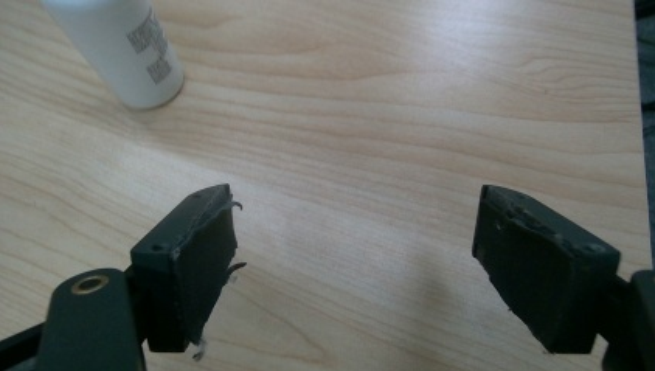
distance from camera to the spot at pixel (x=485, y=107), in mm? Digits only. 150
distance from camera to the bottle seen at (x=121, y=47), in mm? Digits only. 120
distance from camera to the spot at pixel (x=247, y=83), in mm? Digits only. 154
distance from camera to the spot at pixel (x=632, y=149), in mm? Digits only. 141
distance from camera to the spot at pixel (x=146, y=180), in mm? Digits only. 131
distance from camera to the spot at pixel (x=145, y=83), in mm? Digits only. 135
